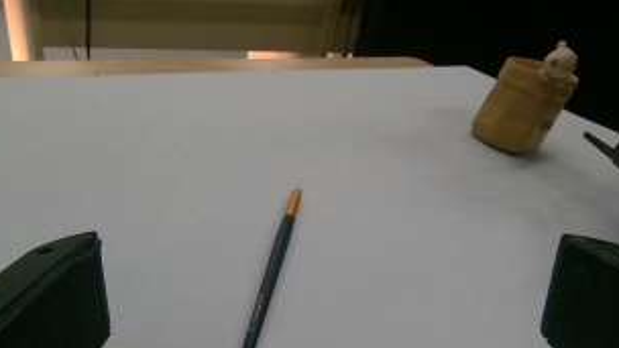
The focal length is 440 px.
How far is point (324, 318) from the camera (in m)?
0.21
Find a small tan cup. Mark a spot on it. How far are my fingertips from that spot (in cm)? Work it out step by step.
Where the fingertips would meet: pixel (319, 265), depth ≈ 11.2 cm
Small tan cup: pixel (522, 104), depth ≈ 41.7 cm
Forward = object depth - fingertip depth = 41.7 - 11.2 = 30.5 cm
Right of the fingertips ≈ 22.3 cm
Down from the fingertips ≈ -13.4 cm
Straight-line distance = √(forward² + right² + down²) = √(30.5² + 22.3² + (-13.4)²) = 40.1 cm
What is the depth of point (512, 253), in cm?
28.8
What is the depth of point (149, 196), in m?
0.26
